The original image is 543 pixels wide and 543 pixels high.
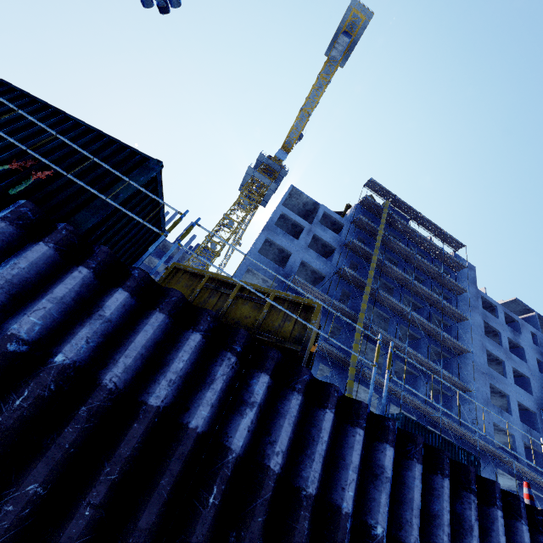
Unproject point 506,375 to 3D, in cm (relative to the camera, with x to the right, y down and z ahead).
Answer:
(2637, 1164, 3041)

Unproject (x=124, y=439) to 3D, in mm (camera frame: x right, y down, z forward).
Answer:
(-1413, 1616, 2605)

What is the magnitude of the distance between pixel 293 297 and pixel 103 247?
3.44 m

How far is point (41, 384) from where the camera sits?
8.35 feet

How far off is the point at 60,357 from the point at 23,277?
100 cm

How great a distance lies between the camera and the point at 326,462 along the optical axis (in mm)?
3365

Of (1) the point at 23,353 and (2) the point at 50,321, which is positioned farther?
(2) the point at 50,321

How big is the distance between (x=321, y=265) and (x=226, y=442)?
80.1 feet

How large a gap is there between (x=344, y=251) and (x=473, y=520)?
26272mm

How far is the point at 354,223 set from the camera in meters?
31.1

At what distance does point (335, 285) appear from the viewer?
2620 cm

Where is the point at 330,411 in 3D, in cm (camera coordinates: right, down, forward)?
(77, 183, 356)

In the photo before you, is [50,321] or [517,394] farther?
[517,394]

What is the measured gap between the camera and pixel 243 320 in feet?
17.6

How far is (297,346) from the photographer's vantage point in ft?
15.9

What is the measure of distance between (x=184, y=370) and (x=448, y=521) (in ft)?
12.9

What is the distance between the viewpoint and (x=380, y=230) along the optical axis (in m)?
29.2

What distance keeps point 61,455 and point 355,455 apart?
10.4 feet

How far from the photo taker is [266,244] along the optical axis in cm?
2714

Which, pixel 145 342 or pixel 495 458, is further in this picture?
pixel 495 458

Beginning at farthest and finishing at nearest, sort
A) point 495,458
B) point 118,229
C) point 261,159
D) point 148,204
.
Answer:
point 261,159, point 495,458, point 148,204, point 118,229

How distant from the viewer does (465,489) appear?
12.8 ft

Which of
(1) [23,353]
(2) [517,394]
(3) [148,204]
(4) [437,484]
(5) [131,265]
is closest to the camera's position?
(1) [23,353]
